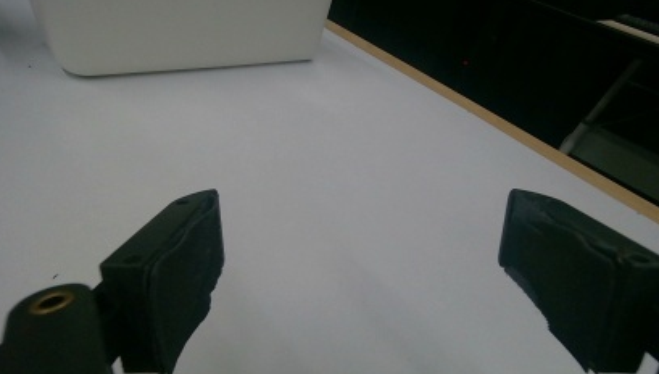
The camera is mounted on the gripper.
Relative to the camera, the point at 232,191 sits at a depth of 23.0 cm.
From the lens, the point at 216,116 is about 29.0 cm away.
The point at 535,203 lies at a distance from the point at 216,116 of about 25.8 cm.
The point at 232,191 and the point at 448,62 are 150.1 cm apart.
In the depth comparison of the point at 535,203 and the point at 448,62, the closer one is the point at 535,203.
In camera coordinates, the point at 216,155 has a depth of 25.3 cm.
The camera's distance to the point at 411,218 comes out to 25.1 cm.
